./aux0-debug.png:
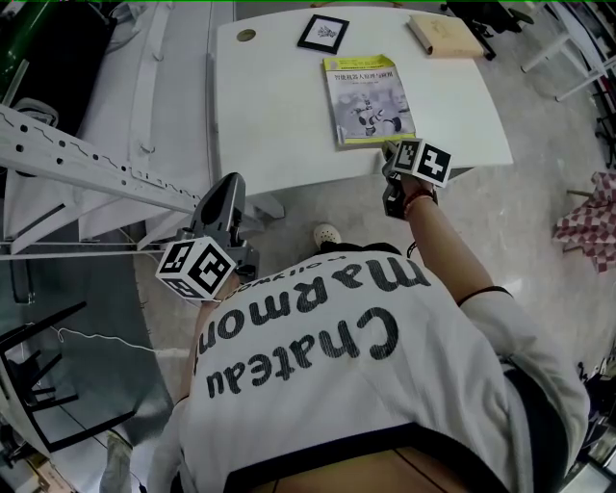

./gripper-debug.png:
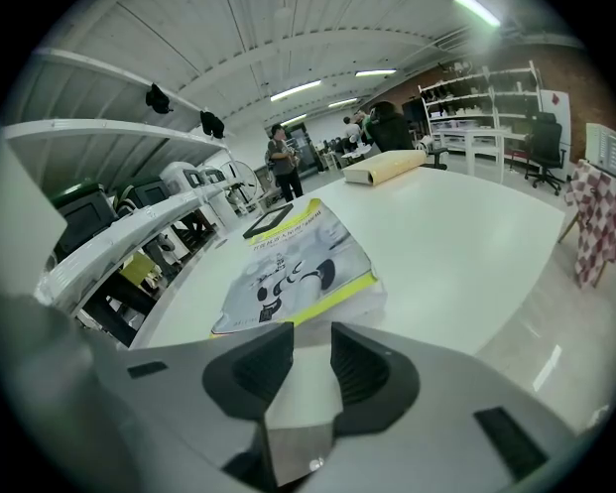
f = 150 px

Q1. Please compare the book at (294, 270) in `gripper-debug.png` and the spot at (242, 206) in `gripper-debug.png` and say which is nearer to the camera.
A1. The book at (294, 270) in `gripper-debug.png`

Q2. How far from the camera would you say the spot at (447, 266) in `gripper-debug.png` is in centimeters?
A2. 10.9 cm

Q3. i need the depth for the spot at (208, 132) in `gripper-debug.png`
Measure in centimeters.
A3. 109.1 cm

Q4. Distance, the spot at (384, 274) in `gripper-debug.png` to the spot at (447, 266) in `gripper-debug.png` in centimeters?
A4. 6.4 cm

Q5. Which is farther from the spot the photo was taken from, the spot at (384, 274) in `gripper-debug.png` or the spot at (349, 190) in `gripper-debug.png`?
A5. The spot at (349, 190) in `gripper-debug.png`

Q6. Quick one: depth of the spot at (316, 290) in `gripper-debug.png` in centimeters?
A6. 13.6 cm

